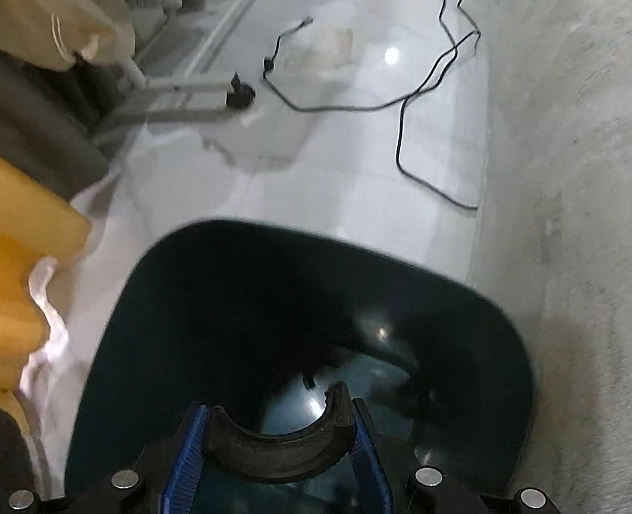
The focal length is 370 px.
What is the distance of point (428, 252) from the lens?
18.04 inches

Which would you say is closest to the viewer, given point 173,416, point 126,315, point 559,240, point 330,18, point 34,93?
point 559,240

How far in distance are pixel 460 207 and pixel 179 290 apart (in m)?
0.394

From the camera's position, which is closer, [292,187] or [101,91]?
[292,187]

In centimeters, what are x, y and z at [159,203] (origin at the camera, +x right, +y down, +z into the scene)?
(-24.7, -9.2, 54.5)

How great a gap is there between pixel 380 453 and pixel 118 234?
0.573 m

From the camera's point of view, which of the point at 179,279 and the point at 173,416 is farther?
the point at 173,416

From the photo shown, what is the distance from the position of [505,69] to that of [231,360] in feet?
1.368

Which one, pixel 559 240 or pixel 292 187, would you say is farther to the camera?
pixel 292 187

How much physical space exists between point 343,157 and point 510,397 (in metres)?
0.437

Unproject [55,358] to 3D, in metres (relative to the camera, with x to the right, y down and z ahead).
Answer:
(-0.433, 0.156, 0.480)

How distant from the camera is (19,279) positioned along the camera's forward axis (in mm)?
482

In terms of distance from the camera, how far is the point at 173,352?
0.228 m

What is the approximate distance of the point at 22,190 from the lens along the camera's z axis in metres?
0.387

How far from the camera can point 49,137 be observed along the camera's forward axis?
43.3cm

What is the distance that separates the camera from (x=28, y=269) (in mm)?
499

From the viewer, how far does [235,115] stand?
586mm

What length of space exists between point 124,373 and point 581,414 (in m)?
0.226

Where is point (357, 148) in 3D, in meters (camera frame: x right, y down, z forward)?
(0.064, -0.162, 0.528)

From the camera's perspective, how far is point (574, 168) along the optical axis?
0.470 ft

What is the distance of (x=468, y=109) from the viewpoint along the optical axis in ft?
1.734

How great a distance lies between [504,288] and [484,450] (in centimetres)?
10.1

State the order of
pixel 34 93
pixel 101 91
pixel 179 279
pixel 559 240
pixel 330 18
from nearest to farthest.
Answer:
pixel 559 240 < pixel 179 279 < pixel 34 93 < pixel 101 91 < pixel 330 18
